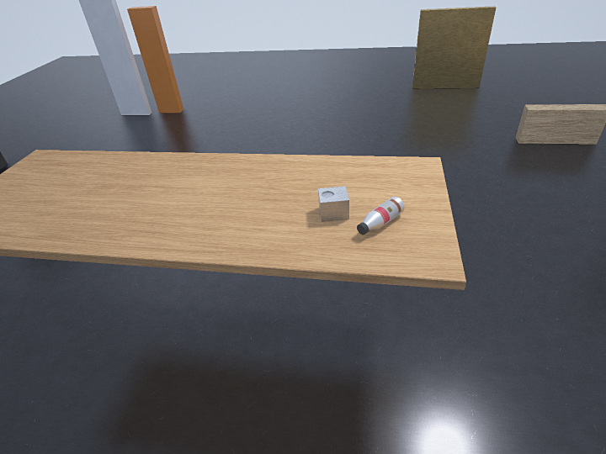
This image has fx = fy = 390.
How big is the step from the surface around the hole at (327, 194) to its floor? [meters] 0.005
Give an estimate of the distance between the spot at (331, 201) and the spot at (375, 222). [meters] 0.131
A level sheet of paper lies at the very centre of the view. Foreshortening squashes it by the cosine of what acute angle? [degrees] 52
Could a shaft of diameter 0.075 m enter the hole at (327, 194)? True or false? False
